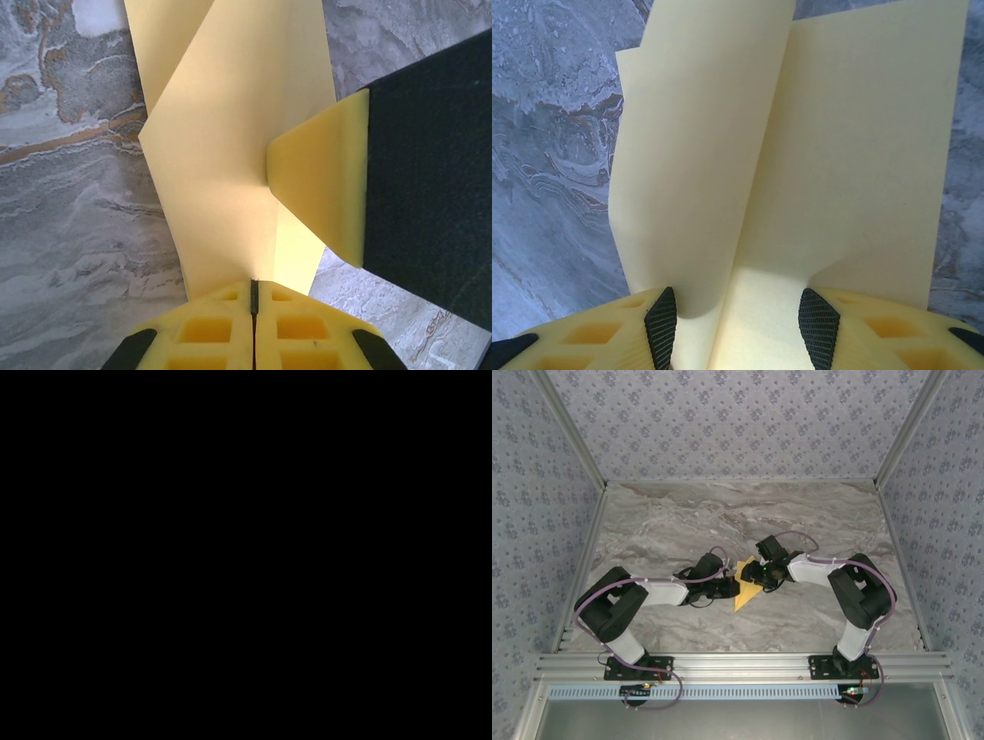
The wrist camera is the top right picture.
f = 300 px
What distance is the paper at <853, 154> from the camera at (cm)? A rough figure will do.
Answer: Roughly 7 cm.
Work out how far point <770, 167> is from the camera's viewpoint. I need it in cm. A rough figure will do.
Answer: Roughly 9 cm.
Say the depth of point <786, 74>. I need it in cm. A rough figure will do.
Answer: Roughly 8 cm.
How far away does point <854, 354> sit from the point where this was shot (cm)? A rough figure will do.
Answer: Roughly 6 cm.
